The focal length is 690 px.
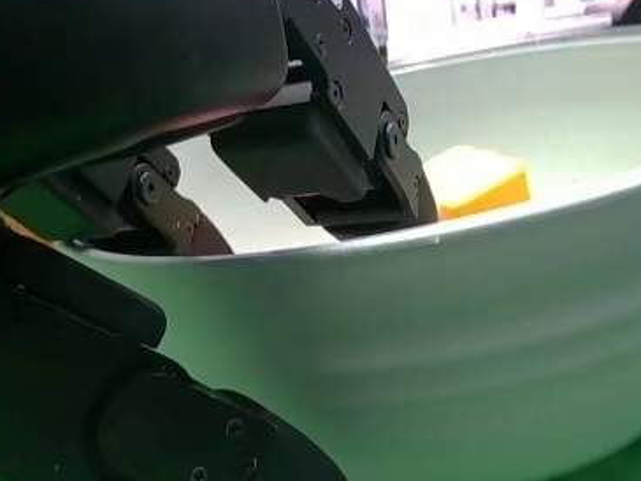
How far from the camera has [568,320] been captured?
0.122 m

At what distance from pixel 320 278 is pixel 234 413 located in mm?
30

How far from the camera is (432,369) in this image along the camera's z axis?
131 millimetres

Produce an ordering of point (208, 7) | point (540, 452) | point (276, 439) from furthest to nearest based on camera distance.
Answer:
point (540, 452) → point (276, 439) → point (208, 7)

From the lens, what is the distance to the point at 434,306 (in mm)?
127

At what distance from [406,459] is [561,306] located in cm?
5.8

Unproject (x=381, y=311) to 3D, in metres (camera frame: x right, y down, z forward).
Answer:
(0.012, 0.014, 0.130)

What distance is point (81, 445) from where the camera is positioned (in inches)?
3.86

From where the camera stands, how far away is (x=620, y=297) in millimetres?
122

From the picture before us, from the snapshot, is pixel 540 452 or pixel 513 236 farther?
pixel 540 452

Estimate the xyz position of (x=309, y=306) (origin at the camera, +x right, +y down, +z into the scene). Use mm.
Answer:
(-2, 13, 133)

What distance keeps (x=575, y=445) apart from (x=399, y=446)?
0.038 metres

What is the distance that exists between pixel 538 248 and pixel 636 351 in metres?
0.032

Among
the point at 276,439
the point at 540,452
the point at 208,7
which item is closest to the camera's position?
the point at 208,7

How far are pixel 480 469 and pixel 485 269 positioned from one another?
51mm

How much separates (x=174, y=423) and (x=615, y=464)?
0.452ft

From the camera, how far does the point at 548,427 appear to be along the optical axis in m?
0.140

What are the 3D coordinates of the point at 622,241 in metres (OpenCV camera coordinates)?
(0.053, 0.000, 0.121)

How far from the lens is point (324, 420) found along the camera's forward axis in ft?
0.507

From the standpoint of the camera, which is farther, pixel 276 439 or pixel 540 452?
pixel 540 452

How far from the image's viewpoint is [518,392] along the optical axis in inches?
5.17

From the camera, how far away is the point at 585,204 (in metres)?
0.120
